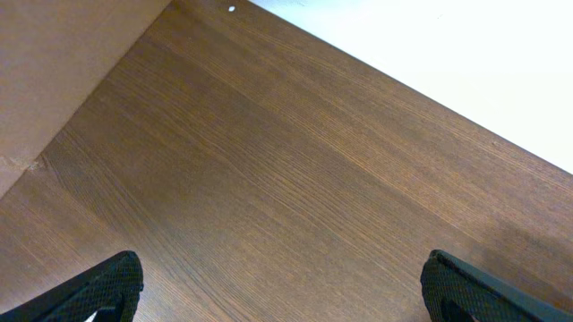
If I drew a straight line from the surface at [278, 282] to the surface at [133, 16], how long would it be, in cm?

around 48.4cm

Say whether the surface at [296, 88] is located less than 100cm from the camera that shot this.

yep

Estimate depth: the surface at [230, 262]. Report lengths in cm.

around 40.2cm

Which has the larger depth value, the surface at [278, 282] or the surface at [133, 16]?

the surface at [133, 16]

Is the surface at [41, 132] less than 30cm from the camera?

nope

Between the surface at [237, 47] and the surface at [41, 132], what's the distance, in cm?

around 33.9cm

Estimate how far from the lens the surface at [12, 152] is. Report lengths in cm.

around 43.3cm

